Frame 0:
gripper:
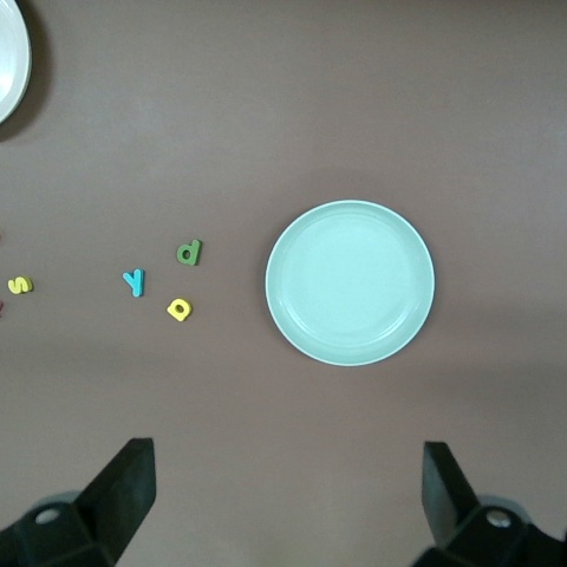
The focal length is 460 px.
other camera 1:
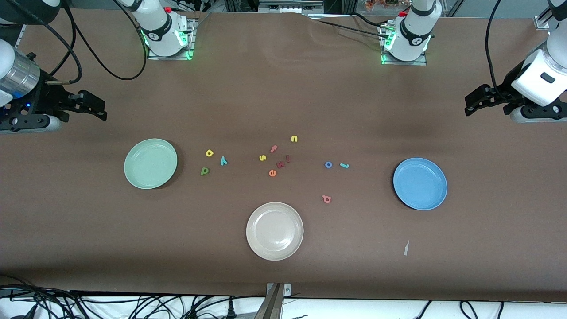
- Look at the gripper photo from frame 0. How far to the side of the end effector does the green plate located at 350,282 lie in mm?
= 48 to the right
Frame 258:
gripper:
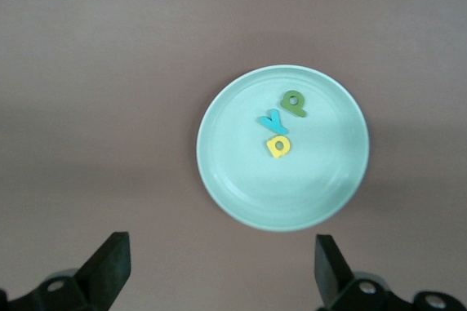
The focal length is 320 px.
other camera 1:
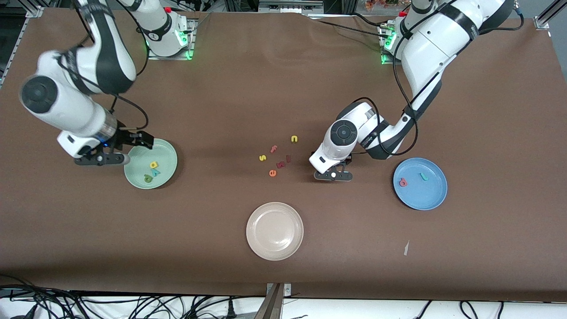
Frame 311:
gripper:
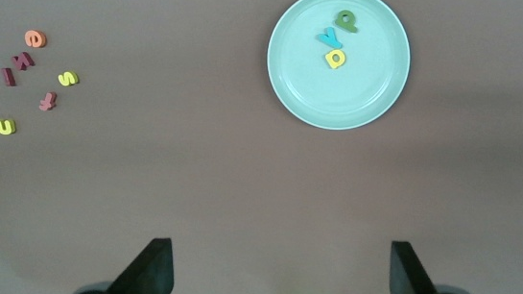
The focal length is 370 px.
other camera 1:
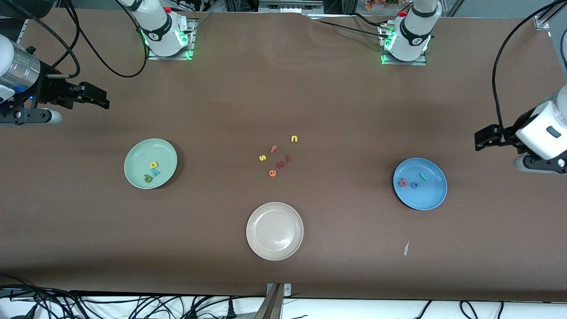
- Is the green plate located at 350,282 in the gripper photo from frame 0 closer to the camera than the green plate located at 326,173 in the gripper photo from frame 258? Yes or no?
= No.
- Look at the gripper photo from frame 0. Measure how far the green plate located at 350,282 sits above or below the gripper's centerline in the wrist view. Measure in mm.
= 16 up
